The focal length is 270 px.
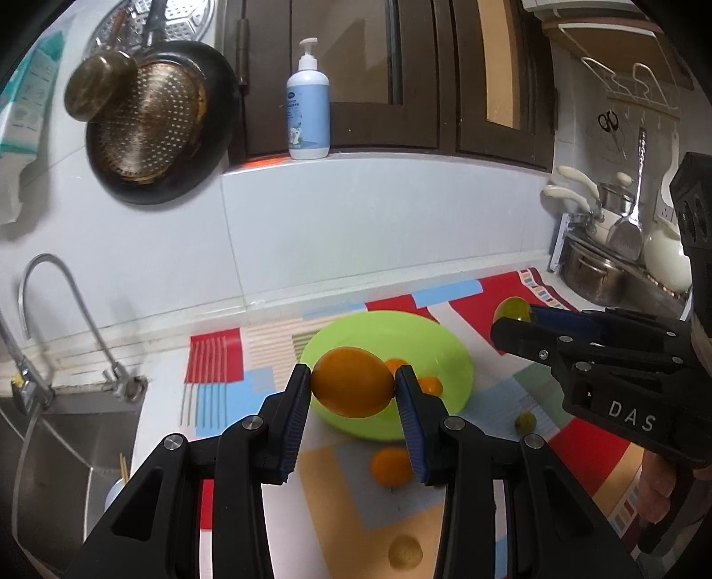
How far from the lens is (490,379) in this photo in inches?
12.58

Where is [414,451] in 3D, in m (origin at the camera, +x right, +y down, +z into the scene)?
(0.020, 0.048, 0.077)

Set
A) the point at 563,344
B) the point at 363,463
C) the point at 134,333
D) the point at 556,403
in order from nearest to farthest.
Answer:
1. the point at 563,344
2. the point at 363,463
3. the point at 556,403
4. the point at 134,333

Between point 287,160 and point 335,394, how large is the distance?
340 millimetres

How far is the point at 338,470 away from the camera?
0.231 m

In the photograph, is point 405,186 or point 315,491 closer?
point 315,491

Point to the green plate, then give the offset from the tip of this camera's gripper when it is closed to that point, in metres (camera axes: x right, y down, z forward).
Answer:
[450,352], offset (0.131, 0.033, 0.218)

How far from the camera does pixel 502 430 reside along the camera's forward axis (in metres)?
0.253

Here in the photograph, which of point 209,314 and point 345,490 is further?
point 209,314

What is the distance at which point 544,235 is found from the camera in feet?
1.787

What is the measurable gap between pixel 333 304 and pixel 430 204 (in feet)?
0.745

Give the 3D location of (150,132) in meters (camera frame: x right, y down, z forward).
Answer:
(-0.229, -0.192, 0.199)

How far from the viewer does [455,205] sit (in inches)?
16.89

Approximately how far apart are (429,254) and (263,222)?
284 mm

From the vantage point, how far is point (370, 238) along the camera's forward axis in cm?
41.6

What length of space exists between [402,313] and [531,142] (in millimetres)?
539

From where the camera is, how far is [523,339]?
0.119 metres

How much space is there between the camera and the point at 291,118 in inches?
11.79
